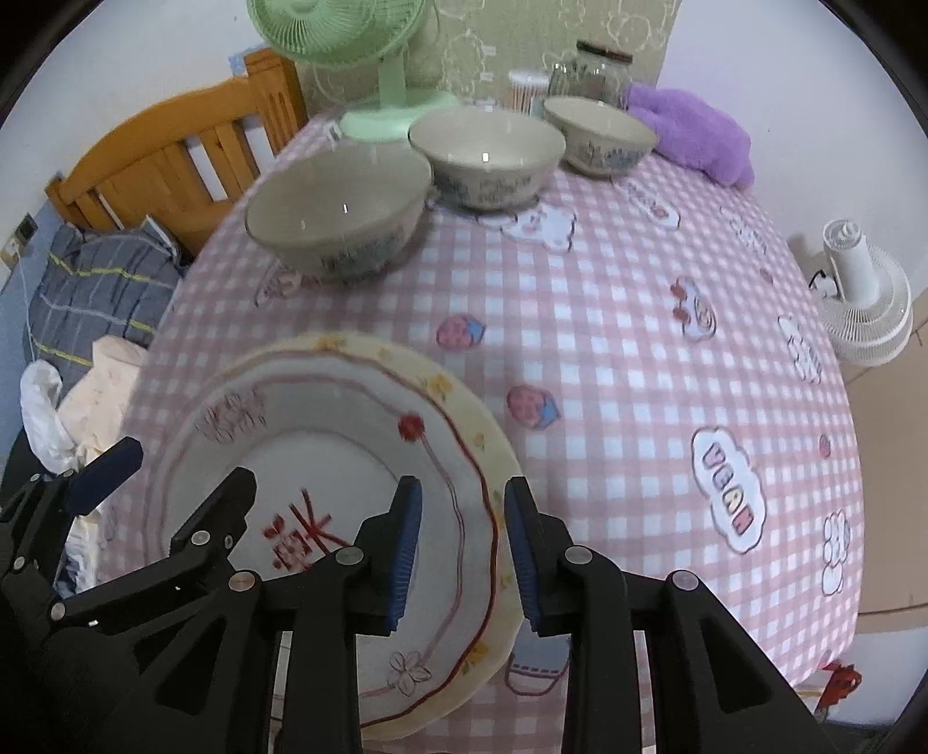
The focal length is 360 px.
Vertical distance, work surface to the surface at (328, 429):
32 mm.
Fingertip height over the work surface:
62 mm.
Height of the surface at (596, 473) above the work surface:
0 mm.
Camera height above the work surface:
195 mm.
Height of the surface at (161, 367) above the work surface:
0 mm.
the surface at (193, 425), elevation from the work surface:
49 mm.
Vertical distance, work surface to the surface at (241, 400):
46 mm.
